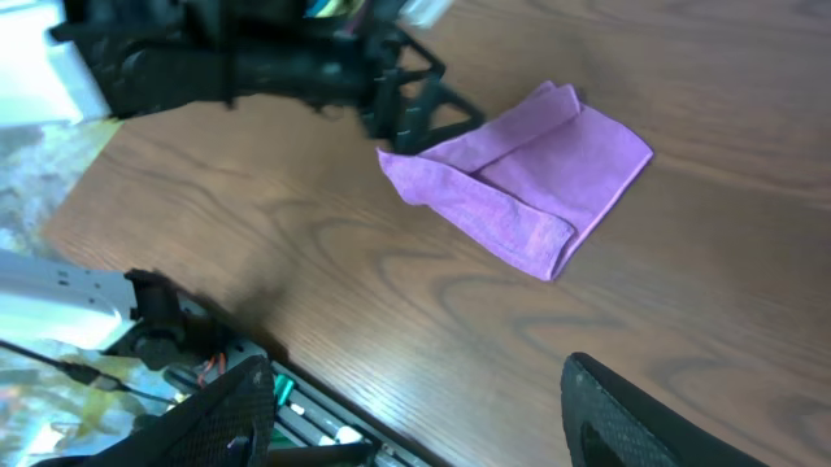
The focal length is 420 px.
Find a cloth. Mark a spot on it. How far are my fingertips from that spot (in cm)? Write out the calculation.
Where the fingertips would meet: pixel (410, 386), depth ≈ 9.5 cm
Cloth: pixel (523, 180), depth ≈ 51.3 cm
Ahead = object depth - fingertip depth = 51.3 - 9.5 = 41.8 cm
Right of the fingertips ≈ 13.7 cm
Down from the fingertips ≈ -9.6 cm
Total distance = √(ahead² + right² + down²) = √(41.8² + 13.7² + (-9.6)²) = 45.0 cm
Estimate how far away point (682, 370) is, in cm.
38.6
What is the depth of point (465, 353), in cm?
45.8
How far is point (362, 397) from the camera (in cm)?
47.6
